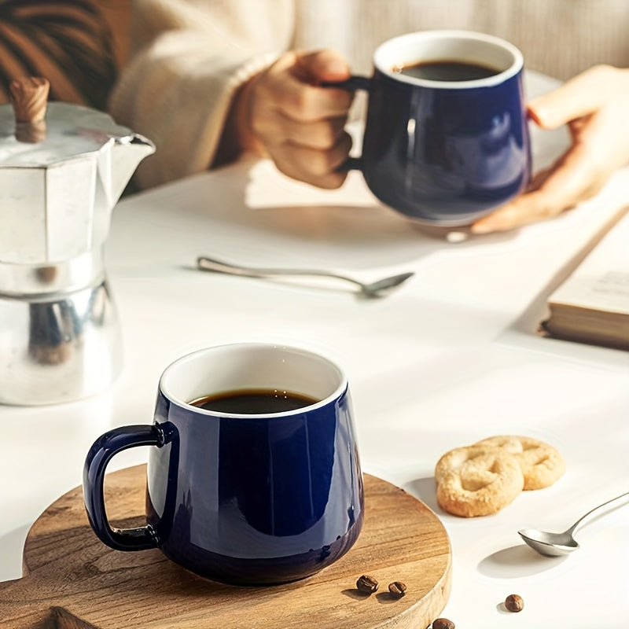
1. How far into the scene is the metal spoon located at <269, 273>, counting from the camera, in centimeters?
107.2 centimeters
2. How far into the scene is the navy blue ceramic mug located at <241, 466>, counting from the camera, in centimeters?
69.3 centimeters
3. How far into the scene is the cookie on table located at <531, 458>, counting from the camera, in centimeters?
82.7 centimeters
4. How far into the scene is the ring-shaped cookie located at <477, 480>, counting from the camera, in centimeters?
79.9 centimeters
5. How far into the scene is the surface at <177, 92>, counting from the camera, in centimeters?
133.7 centimeters
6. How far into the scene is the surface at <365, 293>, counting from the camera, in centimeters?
104.9 centimeters
